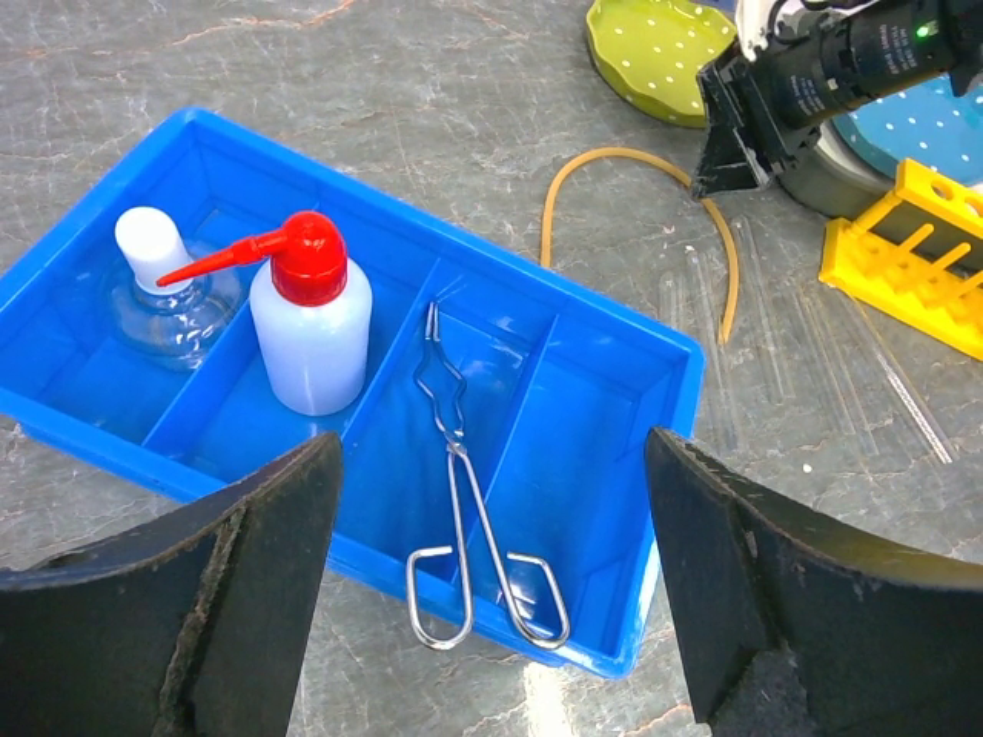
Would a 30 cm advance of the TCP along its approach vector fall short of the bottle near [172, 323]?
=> Nope
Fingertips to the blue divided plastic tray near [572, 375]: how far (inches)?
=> 11.2 in
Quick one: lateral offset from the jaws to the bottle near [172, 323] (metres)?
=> 0.175 m left
